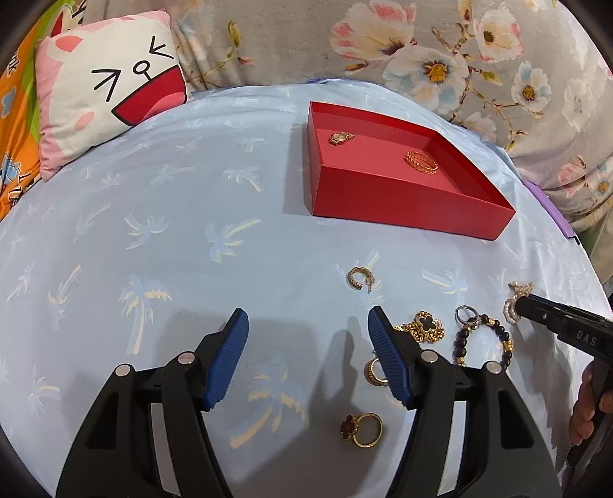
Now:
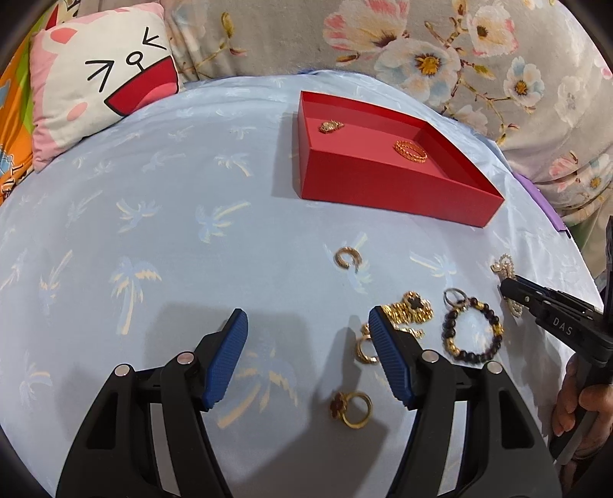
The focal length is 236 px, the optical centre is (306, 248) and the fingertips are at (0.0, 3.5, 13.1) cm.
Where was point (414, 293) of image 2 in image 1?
[426, 313]
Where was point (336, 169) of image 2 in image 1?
[349, 186]
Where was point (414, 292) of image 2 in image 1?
[426, 312]
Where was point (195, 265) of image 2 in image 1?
[206, 285]
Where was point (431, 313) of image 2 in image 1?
[442, 332]
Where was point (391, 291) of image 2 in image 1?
[403, 311]
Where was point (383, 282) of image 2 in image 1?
[395, 302]
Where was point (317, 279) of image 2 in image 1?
[329, 300]
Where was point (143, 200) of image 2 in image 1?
[152, 216]
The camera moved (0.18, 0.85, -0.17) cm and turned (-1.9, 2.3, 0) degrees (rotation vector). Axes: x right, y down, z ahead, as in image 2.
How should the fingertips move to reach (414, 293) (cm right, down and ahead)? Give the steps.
In image 1: (426, 313)
Lens distortion: too large to triangulate
Depth ≈ 15.4 cm
Right of the camera ≈ 7.7 cm
Down from the camera ≈ 3.2 cm
From the fingertips = (right, down, depth) - fingertips = (7.7, 3.2, 15.4) - (0.0, 3.5, 13.1) = (7.7, -0.3, 2.3) cm
Between the fingers? no
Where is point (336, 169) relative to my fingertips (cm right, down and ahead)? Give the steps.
In image 1: (349, 186)
Lens distortion: small
With the camera's turn undone = (349, 186) rotated by (1.9, -2.3, 0) degrees = (340, 178)
Disparity in y = 178 - 169 = 9 px, too small to triangulate
Depth ≈ 18.1 cm
Right of the camera ≈ 2.4 cm
Down from the camera ≈ -6.4 cm
From the fingertips = (right, down, depth) - fingertips = (2.4, -6.4, 18.1) - (0.0, 3.5, 13.1) = (2.4, -9.9, 5.0) cm
Between the fingers? no
